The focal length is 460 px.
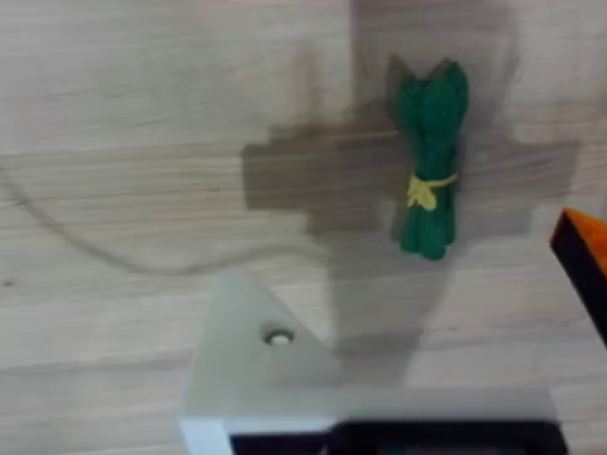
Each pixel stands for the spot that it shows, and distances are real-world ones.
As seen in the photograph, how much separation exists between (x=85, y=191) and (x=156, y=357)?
0.355 ft

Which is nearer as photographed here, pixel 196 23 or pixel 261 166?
pixel 196 23

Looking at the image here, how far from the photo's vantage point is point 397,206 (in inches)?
9.88

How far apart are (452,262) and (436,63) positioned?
111 millimetres

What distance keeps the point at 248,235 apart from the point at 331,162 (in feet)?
0.20

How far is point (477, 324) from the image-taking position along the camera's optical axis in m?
0.28

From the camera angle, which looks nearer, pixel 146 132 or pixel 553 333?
pixel 146 132

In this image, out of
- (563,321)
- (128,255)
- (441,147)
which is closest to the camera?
(441,147)

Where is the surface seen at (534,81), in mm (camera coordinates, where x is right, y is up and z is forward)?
(117, 74, 226)

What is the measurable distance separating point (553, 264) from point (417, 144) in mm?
123

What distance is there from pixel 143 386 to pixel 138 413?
0.078 ft

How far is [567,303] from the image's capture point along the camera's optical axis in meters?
0.28

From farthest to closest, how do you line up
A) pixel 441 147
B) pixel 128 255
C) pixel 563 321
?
pixel 563 321
pixel 128 255
pixel 441 147

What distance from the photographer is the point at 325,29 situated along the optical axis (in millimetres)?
219

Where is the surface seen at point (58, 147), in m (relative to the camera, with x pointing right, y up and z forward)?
(-0.121, 0.040, 0.239)

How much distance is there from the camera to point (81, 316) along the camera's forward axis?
0.28m

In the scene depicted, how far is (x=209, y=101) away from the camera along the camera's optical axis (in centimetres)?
23.1

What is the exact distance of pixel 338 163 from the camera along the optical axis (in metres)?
0.24

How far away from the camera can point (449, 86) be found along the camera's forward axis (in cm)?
20.3

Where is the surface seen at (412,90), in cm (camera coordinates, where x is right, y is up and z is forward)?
(5.1, 6.4, 21.2)

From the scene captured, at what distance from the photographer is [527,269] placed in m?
0.27

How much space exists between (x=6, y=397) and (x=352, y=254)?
0.23 meters

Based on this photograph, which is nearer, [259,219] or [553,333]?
[259,219]
